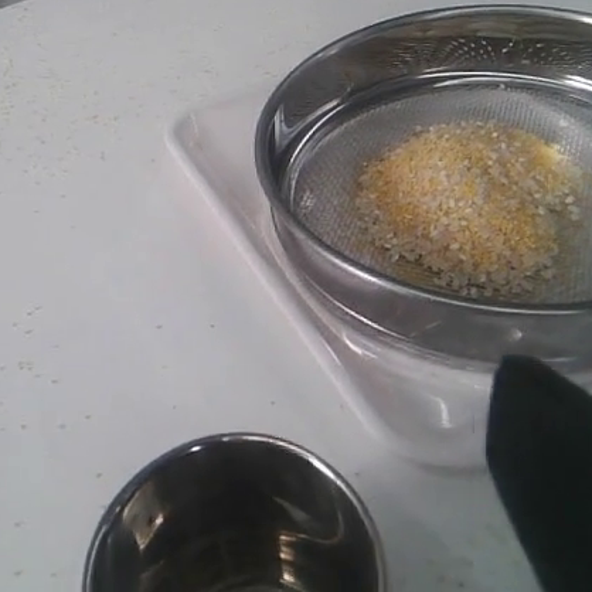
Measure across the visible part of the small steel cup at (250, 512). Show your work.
Physical size ~ 6.3 cm
Endpoints: (105, 512), (368, 512)
Size in pixels = 368 - 105 = 263 px
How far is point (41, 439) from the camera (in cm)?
27.7
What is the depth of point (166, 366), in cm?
29.8
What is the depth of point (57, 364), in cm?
30.3
